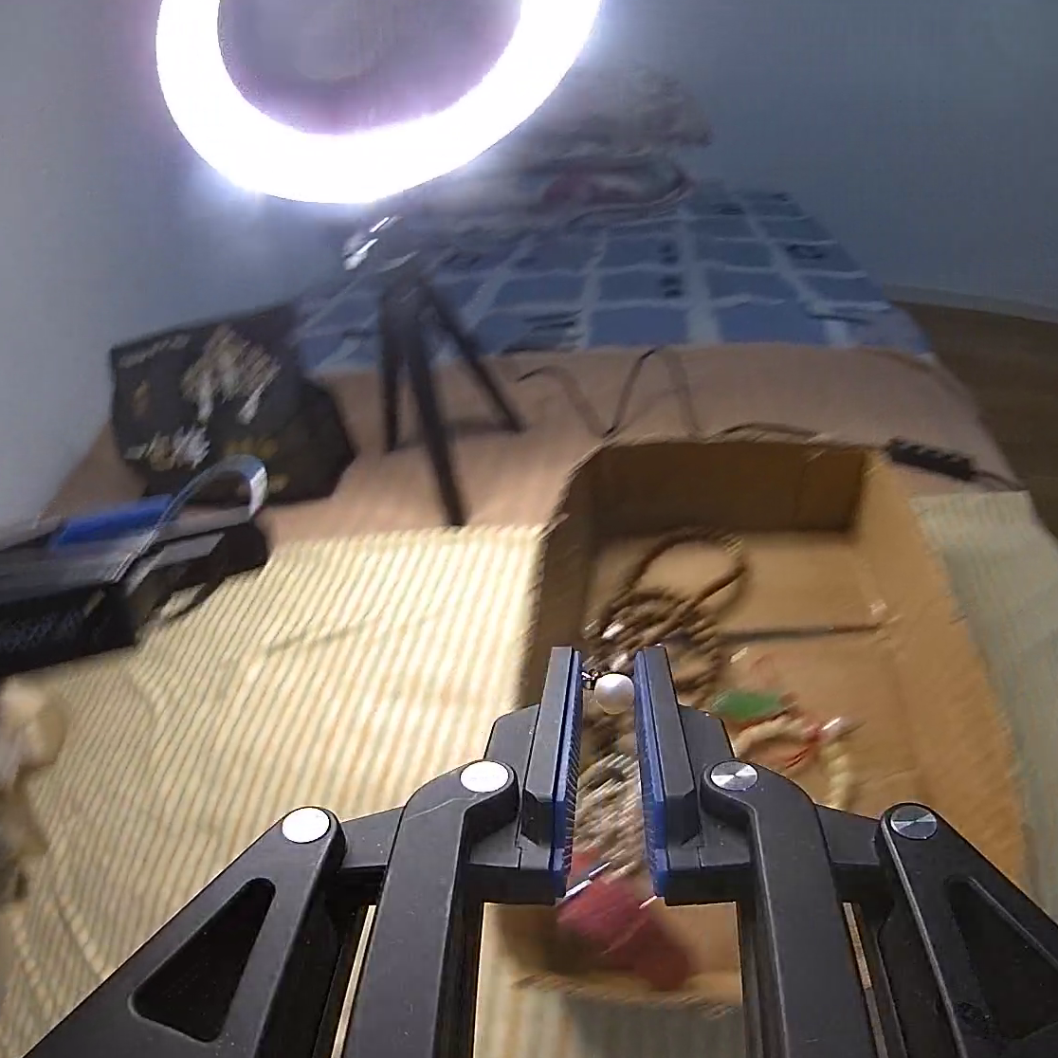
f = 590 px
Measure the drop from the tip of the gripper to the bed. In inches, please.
~5.0 inches.

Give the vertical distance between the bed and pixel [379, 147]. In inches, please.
~9.3 inches.

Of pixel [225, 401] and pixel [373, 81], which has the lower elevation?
Pixel [225, 401].

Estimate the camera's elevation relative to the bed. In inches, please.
~9.4 inches.

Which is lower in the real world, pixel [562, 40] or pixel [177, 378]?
Pixel [177, 378].

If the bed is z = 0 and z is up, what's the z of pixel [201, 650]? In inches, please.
~0.0 inches.

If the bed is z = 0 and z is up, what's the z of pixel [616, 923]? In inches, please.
~2.3 inches.

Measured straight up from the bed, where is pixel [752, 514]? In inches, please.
~0.7 inches.

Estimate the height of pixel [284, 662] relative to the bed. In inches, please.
~0.0 inches.

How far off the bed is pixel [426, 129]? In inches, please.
~9.5 inches.

